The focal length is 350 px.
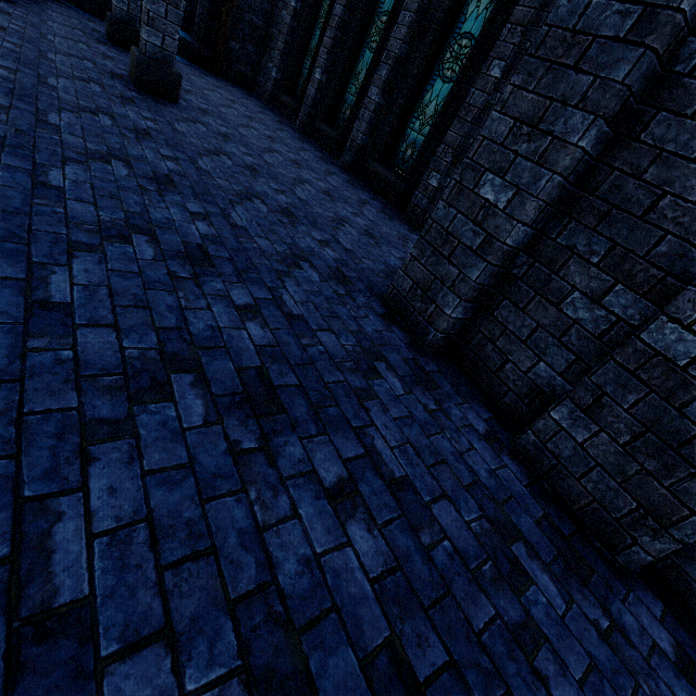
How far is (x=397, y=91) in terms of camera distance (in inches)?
320

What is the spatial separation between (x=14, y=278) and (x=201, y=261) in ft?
3.84

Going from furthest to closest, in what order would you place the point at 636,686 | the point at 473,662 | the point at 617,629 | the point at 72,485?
the point at 617,629 > the point at 636,686 > the point at 473,662 > the point at 72,485

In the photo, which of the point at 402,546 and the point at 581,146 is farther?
the point at 581,146

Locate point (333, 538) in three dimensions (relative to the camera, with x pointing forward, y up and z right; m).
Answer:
(1.57, -0.86, -0.07)

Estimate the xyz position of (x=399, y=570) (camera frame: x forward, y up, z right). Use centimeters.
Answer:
(159, -102, 24)

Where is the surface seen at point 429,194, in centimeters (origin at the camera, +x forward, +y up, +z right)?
(718, 317, 167)

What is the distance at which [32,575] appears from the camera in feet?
3.49

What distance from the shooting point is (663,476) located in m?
2.05

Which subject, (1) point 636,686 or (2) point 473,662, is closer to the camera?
(2) point 473,662

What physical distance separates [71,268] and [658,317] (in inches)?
140

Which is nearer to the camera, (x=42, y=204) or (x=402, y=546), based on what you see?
(x=402, y=546)

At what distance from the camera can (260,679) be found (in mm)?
1115

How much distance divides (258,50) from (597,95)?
1479 cm

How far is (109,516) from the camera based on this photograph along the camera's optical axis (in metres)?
1.26

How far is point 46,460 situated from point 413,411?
2040 millimetres

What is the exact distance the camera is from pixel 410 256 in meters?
3.47

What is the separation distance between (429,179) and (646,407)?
635 cm

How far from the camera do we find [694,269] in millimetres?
2141

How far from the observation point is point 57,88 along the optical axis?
14.3ft

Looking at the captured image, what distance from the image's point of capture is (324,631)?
129 cm

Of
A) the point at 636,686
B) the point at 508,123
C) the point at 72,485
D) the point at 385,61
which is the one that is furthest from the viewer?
the point at 385,61

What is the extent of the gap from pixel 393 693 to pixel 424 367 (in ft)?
7.30
